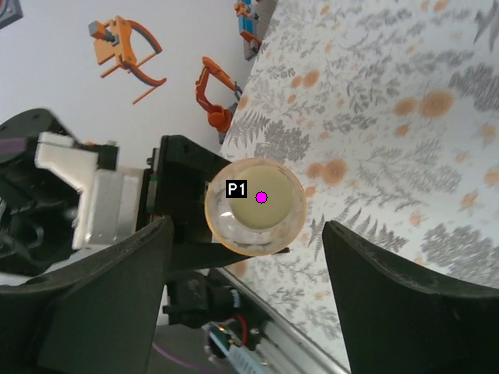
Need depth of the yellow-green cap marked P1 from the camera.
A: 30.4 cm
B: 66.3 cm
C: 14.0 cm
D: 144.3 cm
C
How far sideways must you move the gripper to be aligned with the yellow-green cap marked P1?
0.7 cm right
